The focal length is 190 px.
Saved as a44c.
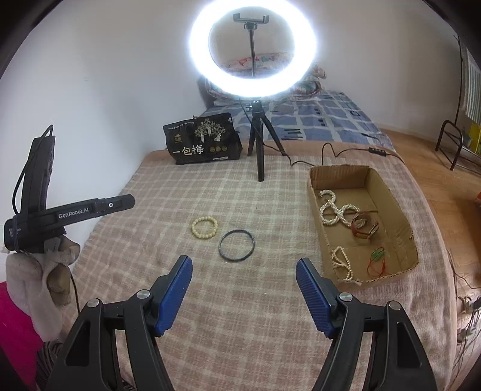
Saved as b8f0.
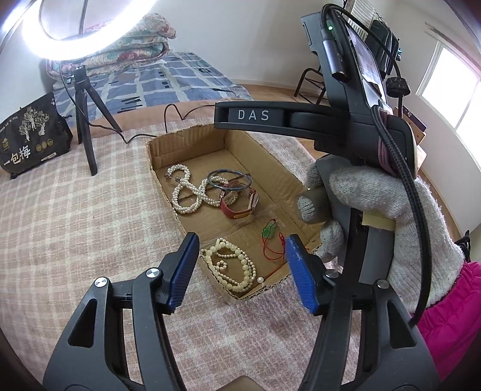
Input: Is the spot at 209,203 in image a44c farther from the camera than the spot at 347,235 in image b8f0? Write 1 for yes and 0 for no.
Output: 1
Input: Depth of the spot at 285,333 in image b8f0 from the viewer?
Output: 182 mm.
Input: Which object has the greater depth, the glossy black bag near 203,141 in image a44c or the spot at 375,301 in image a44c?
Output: The glossy black bag near 203,141 in image a44c.
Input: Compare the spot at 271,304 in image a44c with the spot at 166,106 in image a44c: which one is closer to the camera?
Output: The spot at 271,304 in image a44c.
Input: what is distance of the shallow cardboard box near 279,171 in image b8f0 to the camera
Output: 290 mm.
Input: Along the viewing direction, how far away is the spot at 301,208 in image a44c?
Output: 387 mm.
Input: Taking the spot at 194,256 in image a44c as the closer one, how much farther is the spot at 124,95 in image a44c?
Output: 149 mm.
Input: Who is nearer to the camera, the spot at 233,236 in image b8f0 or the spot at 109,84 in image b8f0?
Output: The spot at 233,236 in image b8f0.
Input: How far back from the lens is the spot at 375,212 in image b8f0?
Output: 84 mm.
